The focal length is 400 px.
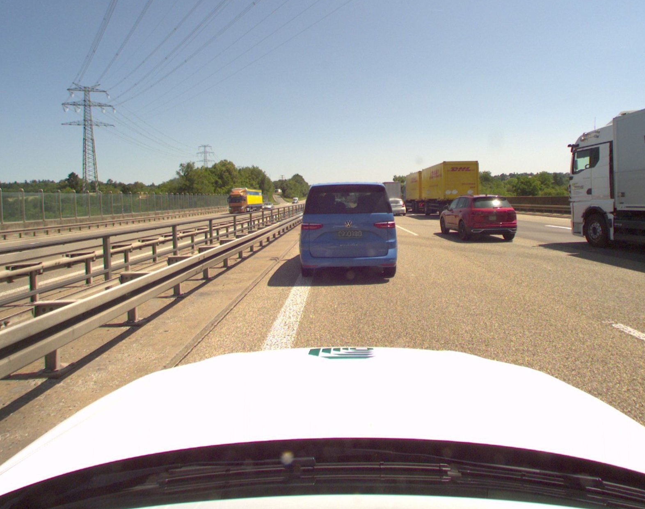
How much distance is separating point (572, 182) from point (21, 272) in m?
14.2

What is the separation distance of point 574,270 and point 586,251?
338cm

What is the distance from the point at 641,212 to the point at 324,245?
8630 millimetres

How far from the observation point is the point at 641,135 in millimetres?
9337

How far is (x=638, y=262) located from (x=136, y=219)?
4646 centimetres

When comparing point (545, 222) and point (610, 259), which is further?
point (545, 222)

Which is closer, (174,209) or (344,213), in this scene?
(344,213)

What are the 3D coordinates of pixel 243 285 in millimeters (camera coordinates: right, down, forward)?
(-1353, 500, 7142)

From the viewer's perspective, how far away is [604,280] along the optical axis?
7064 mm

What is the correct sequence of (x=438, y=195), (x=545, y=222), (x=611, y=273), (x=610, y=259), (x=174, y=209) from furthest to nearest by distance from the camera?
(x=174, y=209) > (x=438, y=195) > (x=545, y=222) > (x=610, y=259) > (x=611, y=273)

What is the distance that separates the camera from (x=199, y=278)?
7.68 m

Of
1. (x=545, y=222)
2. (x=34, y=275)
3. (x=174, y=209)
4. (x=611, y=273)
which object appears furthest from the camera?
(x=174, y=209)

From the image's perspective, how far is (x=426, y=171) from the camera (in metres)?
32.9

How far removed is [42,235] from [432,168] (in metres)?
31.4

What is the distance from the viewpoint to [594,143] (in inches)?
441

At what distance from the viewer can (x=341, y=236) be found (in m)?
7.34

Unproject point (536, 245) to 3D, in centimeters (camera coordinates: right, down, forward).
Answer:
(657, -27, 1202)

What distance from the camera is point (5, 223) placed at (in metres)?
29.3

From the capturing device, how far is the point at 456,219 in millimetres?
14805

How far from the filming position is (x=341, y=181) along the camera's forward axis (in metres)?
7.80

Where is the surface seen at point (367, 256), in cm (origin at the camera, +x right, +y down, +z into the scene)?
(84, 2, 733)

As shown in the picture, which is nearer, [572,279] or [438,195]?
[572,279]

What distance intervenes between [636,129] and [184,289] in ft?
36.3
